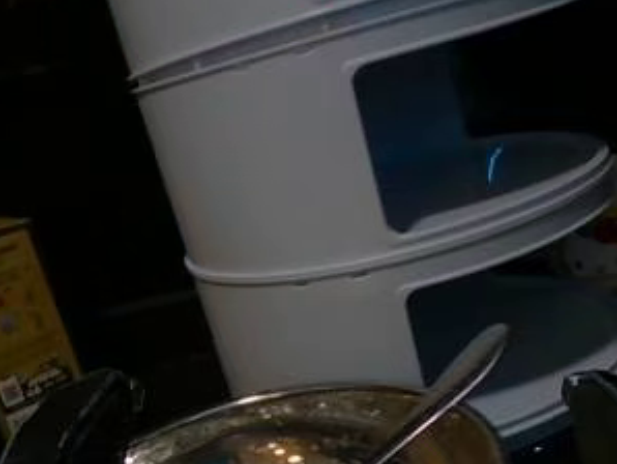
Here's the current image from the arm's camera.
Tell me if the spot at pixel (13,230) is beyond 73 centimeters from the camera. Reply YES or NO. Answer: NO
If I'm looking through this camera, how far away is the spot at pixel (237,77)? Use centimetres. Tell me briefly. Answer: 37.1 centimeters.
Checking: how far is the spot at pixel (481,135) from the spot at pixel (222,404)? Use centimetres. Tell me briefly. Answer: About 31.8 centimeters apart.
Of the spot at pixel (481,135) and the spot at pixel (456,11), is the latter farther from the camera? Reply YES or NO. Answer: NO
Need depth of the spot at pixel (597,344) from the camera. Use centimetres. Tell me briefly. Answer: Depth: 44.6 centimeters.
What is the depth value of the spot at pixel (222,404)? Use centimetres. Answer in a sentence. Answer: It's roughly 34.0 centimeters from the lens.
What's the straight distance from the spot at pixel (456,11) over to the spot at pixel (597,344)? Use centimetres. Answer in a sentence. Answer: I get 19.5 centimeters.
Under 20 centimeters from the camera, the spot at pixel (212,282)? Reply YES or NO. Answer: NO
